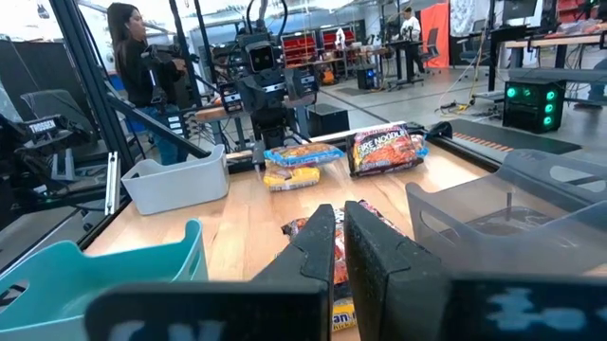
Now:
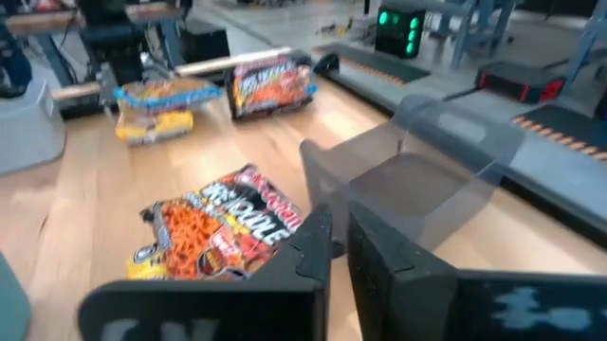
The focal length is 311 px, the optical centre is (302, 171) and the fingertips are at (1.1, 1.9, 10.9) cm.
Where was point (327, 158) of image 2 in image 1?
[429, 198]
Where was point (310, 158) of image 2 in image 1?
[412, 194]
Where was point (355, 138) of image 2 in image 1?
[457, 187]
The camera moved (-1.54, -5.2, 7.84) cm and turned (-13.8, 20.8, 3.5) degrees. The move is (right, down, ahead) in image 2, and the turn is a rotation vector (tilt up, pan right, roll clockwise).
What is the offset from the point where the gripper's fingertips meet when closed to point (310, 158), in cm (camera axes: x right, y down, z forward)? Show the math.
In image 1: (412, 194)
Lens distortion: small
Without the rotation = (412, 194) rotated by (13.8, -20.8, -3.5) degrees = (294, 116)
Shift in y = 116 - 158 = -42 px
Pixels from centre = 116 - 171 = -55 px
Depth = (focal length * move down - pixels from centre * move ahead) / shift = (311 * (-5.2) - (-55) * 7.84) / (-42) = (-1617.2 - (-431.2)) / (-42) = -1186 / (-42) = 28.2 cm
Right of the camera = (x - centre x) * depth / focal length = (310 - 302) * 28.2 / 311 = 0.7 cm
Down from the camera = (y - centre y) * depth / focal length = (158 - 171) * 28.2 / 311 = -1.2 cm
Offset = (right, down, depth) - fingertips = (0.7, -1.2, 28.2) - (1.1, 1.9, 10.9) = (-0.4, -3.1, 17.3) cm
Between the fingers? no
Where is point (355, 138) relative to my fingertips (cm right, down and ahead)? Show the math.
In image 1: (457, 187)
Lens distortion: small
Without the rotation = (457, 187) rotated by (13.8, -20.8, -3.5) degrees = (333, 107)
Shift in y = 107 - 138 = -31 px
Pixels from centre = 107 - 171 = -64 px
Depth = (focal length * move down - pixels from centre * move ahead) / shift = (311 * (-5.2) - (-64) * 7.84) / (-31) = (-1617.2 - (-501.76)) / (-31) = -1115.44 / (-31) = 36.0 cm
Right of the camera = (x - centre x) * depth / focal length = (355 - 302) * 36.0 / 311 = 6.1 cm
Down from the camera = (y - centre y) * depth / focal length = (138 - 171) * 36.0 / 311 = -3.8 cm
Offset = (right, down, depth) - fingertips = (6.1, -3.8, 36.0) - (1.1, 1.9, 10.9) = (5.0, -5.7, 25.1) cm
Between the fingers? no
